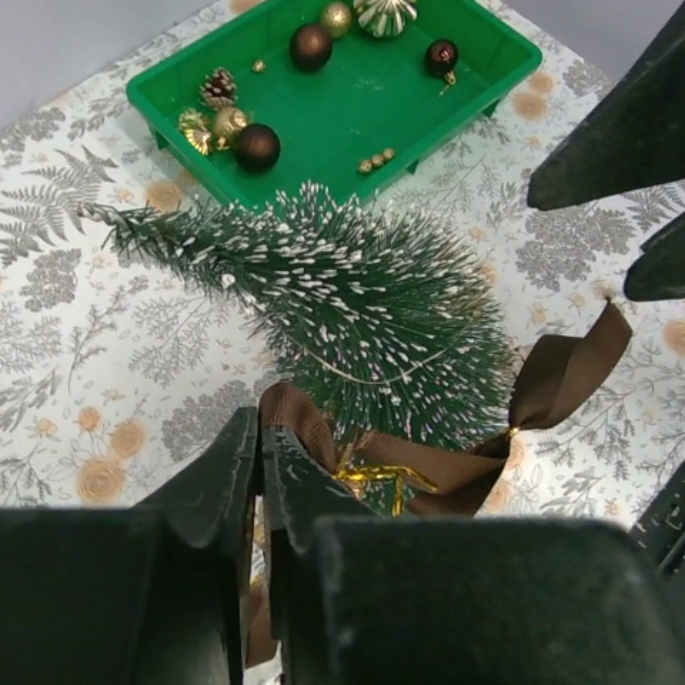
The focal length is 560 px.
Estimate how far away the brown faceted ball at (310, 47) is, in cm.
61.5
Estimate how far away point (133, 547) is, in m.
0.03
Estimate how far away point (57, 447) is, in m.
0.47
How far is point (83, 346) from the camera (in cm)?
50.9
